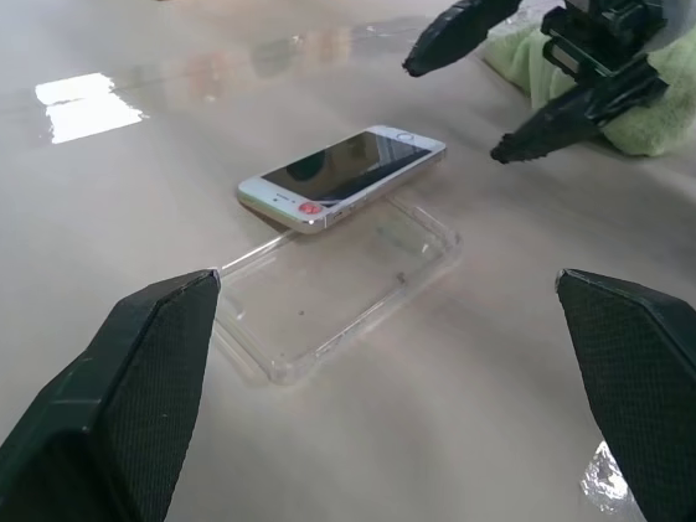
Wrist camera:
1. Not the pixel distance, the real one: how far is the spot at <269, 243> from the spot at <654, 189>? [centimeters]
25.3
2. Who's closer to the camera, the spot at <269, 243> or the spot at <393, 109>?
spot at <269, 243>
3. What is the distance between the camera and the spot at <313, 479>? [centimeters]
14.6
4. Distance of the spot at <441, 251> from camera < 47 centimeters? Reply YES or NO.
YES
